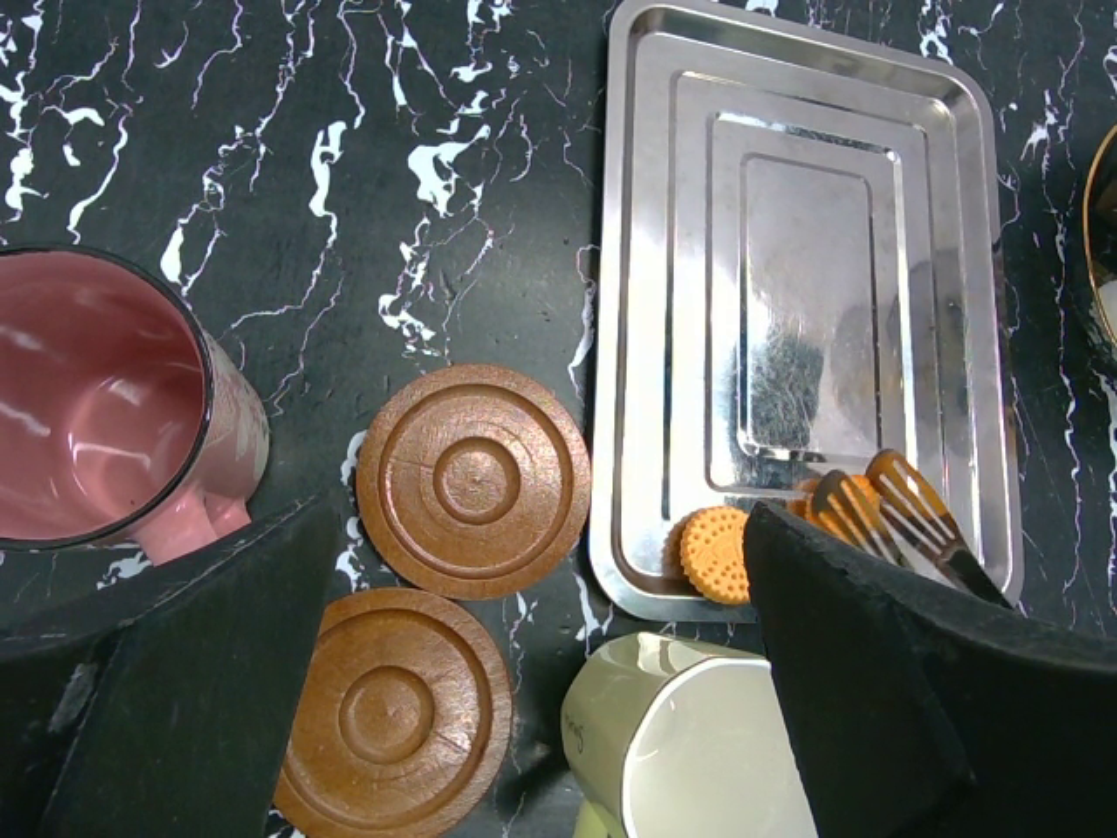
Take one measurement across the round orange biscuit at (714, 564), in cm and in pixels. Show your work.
Actual size ≈ 4.5 cm
Opposite edges: (714, 508), (714, 601)
Size in pixels = 601 − 508 = 93 px
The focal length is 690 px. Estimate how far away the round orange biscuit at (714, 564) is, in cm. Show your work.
Depth = focal length × actual size / size in pixels = 690 × 4.5 / 93 = 33.4 cm
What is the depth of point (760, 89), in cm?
40.4
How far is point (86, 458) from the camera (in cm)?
28.0
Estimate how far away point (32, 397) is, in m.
0.25
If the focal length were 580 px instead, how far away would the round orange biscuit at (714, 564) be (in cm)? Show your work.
Depth = focal length × actual size / size in pixels = 580 × 4.5 / 93 = 28.1 cm
